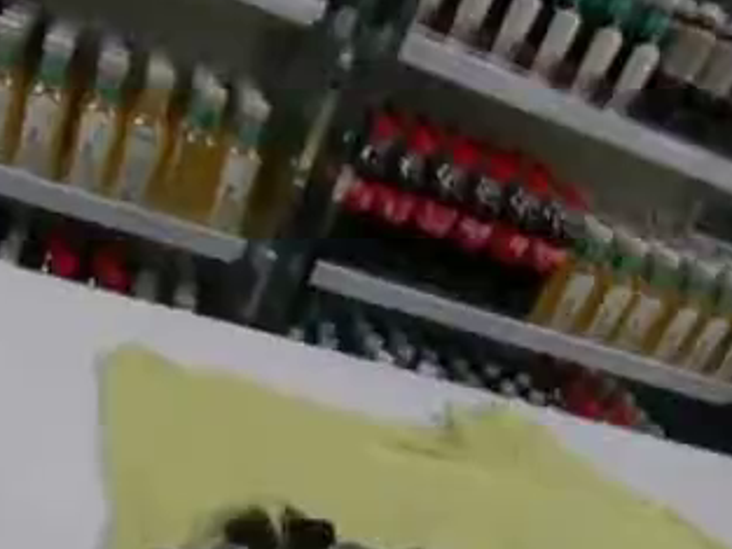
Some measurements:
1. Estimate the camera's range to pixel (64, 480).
Roughly 0.38 m
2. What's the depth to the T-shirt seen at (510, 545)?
Roughly 0.52 m
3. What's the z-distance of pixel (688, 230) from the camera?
Roughly 1.81 m
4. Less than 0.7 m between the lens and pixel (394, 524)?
Yes
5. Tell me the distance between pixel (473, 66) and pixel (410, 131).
Roughly 0.13 m
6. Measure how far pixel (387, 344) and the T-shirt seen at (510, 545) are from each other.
Roughly 0.93 m
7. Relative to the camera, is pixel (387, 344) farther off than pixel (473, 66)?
Yes
